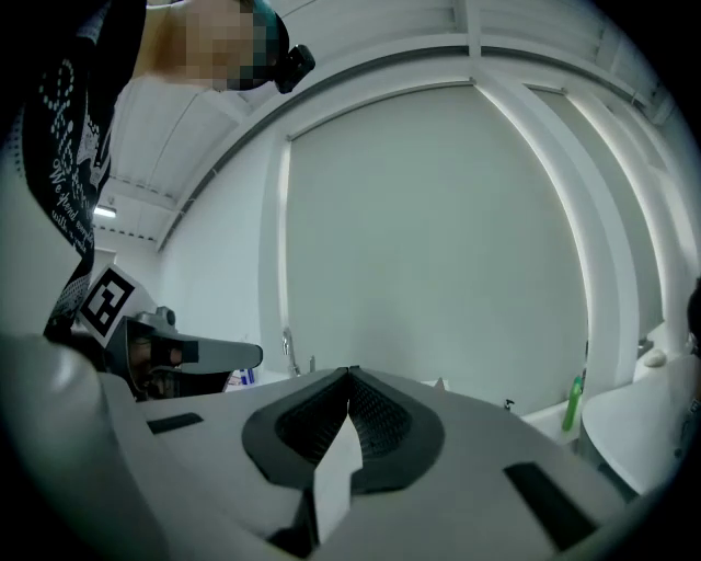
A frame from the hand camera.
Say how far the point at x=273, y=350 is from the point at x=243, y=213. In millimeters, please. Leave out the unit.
823

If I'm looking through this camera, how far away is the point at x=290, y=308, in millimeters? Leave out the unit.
876

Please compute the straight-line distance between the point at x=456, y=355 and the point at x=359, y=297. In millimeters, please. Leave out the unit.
474

